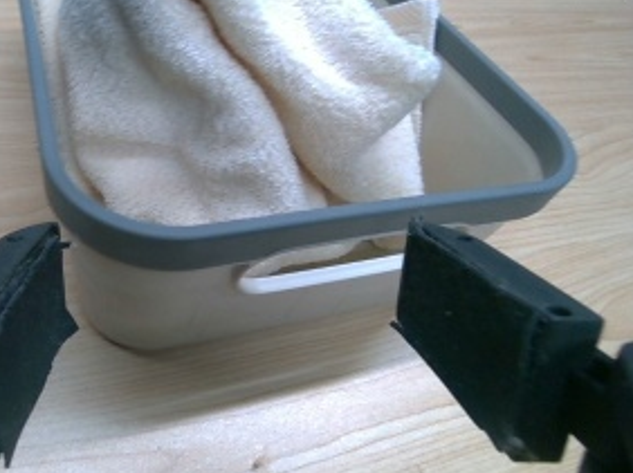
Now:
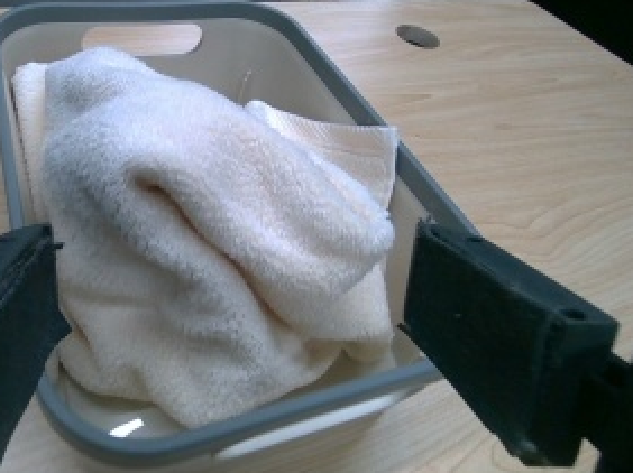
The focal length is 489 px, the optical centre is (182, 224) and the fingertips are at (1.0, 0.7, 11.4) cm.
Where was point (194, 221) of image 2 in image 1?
[225, 27]
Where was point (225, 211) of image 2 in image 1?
[260, 14]
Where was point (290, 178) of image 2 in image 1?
out of view
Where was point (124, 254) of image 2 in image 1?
[146, 82]
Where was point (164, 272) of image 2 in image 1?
[190, 93]
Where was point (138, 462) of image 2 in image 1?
[159, 261]
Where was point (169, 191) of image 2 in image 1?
out of view
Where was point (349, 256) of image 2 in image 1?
[390, 85]
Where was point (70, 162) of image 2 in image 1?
out of view
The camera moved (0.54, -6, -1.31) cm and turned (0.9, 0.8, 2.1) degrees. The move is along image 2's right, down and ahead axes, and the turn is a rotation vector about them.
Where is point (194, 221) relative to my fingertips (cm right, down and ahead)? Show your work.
Same point in image 1: (225, 27)
Lens distortion: small
With the camera's turn undone = (225, 27) rotated by (-0.9, -0.8, -2.1) degrees = (211, 35)
Parallax in y = 35 - 221 = -186 px
Pixels from centre = 35 - 224 = -189 px
Depth = (focal length * move down - pixels from centre * move ahead) / parallax = (489 * (-6) - (-189) * (-1.31)) / (-186) = (-2934 - 247.59) / (-186) = -3181.59 / (-186) = 17.1 cm
Right of the camera = (x - centre x) * depth / focal length = (194 - 182) * 17.1 / 489 = 0.4 cm
Down from the camera = (y - centre y) * depth / focal length = (221 - 224) * 17.1 / 489 = -0.1 cm
From the fingertips = (right, down, depth) - fingertips = (0.4, -0.1, 17.1) - (1.0, 0.7, 11.4) = (-0.6, -0.8, 5.7) cm
Between the fingers? no
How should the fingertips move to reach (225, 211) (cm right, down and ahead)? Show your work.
Same point in image 1: (260, 14)
Lens distortion: small
With the camera's turn undone = (260, 14) rotated by (-0.9, -0.8, -2.1) degrees = (245, 21)
Parallax in y = 21 - 211 = -190 px
Pixels from centre = 21 - 224 = -203 px
Depth = (focal length * move down - pixels from centre * move ahead) / parallax = (489 * (-6) - (-203) * (-1.31)) / (-190) = (-2934 - 265.93) / (-190) = -3199.93 / (-190) = 16.8 cm
Right of the camera = (x - centre x) * depth / focal length = (225 - 182) * 16.8 / 489 = 1.5 cm
Down from the camera = (y - centre y) * depth / focal length = (211 - 224) * 16.8 / 489 = -0.4 cm
From the fingertips = (right, down, depth) - fingertips = (1.5, -0.4, 16.8) - (1.0, 0.7, 11.4) = (0.5, -1.1, 5.4) cm
Between the fingers? no
